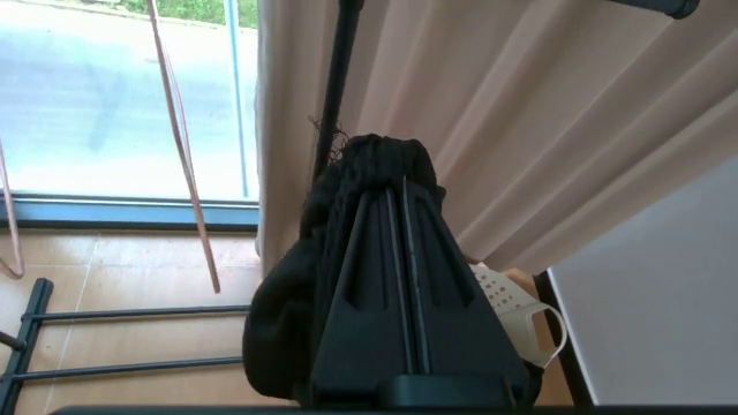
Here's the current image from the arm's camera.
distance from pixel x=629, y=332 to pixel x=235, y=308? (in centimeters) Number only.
122.2
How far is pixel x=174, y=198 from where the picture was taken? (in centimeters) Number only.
130.0
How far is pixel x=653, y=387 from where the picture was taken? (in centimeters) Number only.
105.6
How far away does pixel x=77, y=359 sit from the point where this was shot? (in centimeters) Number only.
100.0
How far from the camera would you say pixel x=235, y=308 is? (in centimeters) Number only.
117.3
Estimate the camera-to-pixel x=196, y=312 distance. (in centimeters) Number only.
114.1
